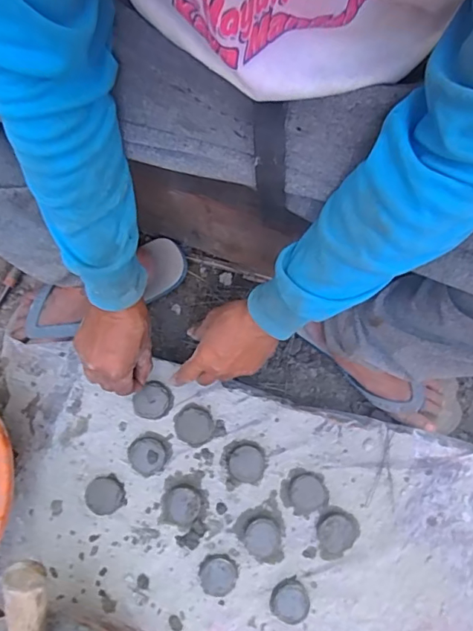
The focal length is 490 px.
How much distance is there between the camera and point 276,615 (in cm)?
57.0

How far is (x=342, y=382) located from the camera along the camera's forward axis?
27.60 inches

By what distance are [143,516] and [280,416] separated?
0.208 meters

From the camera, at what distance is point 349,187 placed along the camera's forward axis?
1.276 ft

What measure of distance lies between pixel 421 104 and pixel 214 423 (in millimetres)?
424

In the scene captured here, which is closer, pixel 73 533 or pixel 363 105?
pixel 363 105

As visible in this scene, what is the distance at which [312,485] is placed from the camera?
600mm

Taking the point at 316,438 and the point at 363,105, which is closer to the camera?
the point at 363,105

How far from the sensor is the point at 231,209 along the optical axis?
0.620 meters

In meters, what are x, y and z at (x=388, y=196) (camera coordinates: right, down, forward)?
(0.110, -0.086, 0.355)

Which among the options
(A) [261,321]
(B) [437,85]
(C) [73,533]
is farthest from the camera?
(C) [73,533]

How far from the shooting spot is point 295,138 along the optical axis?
418 mm

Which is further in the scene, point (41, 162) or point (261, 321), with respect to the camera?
point (261, 321)

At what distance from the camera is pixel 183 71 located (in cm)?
40.9

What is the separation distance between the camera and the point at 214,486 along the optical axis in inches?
23.97

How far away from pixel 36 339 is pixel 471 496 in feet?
1.975

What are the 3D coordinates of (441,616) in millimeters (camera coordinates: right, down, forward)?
(242, 356, 580)

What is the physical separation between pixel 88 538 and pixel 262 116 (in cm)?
51.2

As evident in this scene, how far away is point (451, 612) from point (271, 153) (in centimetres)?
56.2

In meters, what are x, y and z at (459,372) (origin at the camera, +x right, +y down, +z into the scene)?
(0.242, 0.062, 0.531)

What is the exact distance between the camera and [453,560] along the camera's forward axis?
23.40 inches

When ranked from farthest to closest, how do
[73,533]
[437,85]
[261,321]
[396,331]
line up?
[73,533], [396,331], [261,321], [437,85]

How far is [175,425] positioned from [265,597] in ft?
0.747
